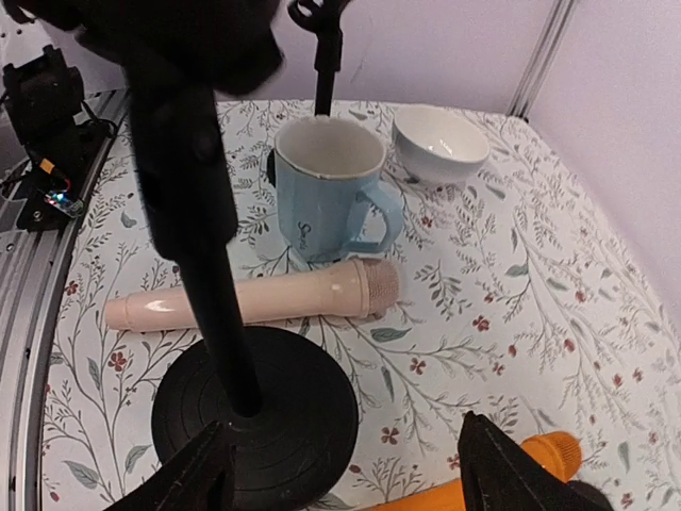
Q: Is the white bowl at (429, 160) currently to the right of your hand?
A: yes
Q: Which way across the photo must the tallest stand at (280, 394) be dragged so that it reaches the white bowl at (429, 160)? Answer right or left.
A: right
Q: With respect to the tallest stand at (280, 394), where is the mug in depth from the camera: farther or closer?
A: farther
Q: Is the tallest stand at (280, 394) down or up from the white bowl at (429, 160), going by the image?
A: down
